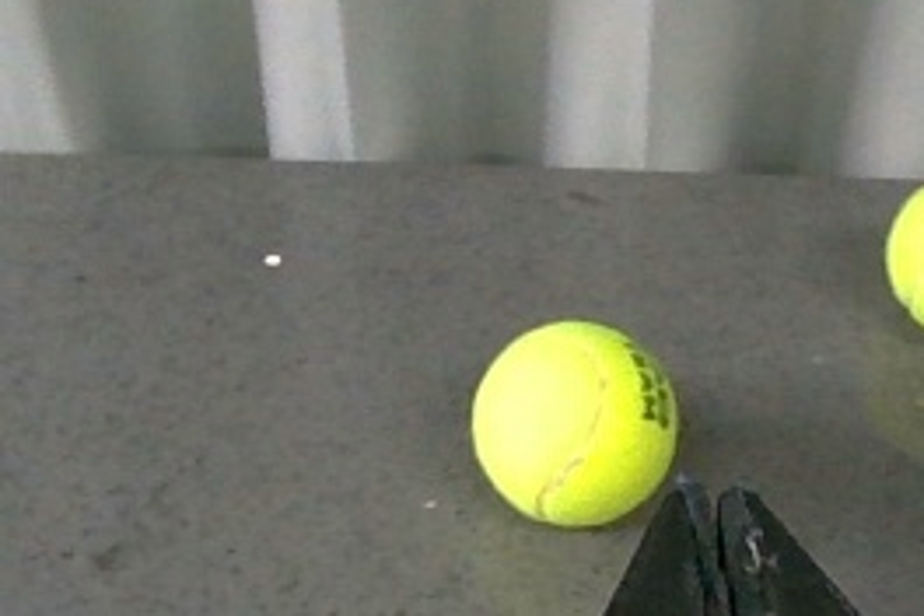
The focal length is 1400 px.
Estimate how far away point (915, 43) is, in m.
0.64
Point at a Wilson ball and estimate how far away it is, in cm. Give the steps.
Location: (572, 407)
Opposite edges: (503, 496), (646, 352)
Size in the image = √((646 - 503)² + (496 - 352)²) = 203 px
Real size ≈ 6.5 cm
Distance from the camera = focal length · real size / size in the image = 1400 · 6.5 / 203 = 44.8 cm
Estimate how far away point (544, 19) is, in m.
0.64
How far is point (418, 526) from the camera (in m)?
0.47
